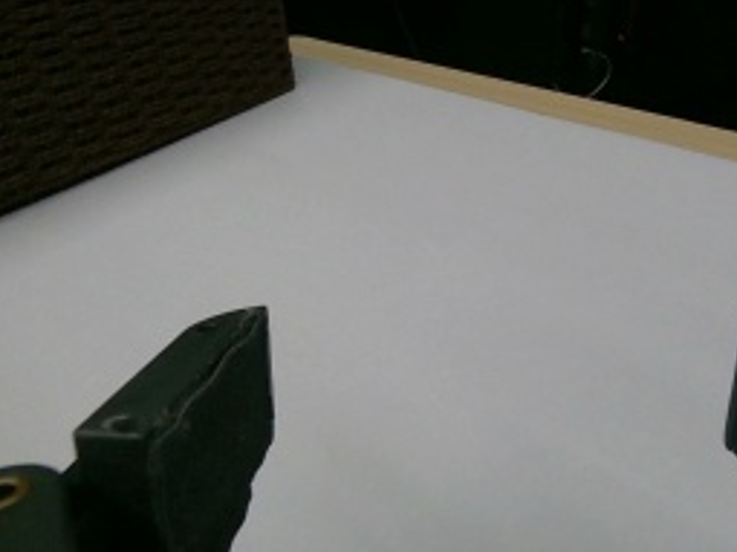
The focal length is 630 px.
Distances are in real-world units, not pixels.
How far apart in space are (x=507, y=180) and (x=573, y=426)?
20.1 centimetres

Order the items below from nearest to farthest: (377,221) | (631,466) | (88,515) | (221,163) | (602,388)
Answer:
(88,515)
(631,466)
(602,388)
(377,221)
(221,163)

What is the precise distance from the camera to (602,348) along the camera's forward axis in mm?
272

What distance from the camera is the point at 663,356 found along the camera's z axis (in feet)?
0.864

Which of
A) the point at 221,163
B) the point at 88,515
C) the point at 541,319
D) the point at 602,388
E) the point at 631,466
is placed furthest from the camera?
the point at 221,163

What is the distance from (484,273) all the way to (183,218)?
0.195 meters

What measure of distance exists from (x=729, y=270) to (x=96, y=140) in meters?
0.403

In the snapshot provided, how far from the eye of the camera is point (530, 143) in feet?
1.451

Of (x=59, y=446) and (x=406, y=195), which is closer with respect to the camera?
(x=59, y=446)

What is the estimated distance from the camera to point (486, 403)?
256 mm

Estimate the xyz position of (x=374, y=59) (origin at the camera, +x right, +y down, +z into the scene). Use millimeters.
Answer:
(8, -228, 672)

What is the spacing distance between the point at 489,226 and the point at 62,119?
28.2 centimetres

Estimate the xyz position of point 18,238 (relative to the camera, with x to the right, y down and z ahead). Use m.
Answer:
(-0.209, -0.022, 0.404)

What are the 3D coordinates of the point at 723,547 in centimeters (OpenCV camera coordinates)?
(11.7, 9.0, 19.2)

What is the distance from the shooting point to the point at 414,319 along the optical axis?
0.995 ft

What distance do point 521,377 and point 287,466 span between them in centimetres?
10.3

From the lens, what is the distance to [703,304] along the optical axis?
0.287m

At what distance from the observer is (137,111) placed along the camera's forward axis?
463 millimetres

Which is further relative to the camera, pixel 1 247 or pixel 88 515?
pixel 1 247

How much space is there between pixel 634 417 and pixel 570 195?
0.582 feet

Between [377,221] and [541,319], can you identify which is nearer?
[541,319]

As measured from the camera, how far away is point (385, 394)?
267 millimetres

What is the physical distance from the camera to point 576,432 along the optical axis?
0.781 ft
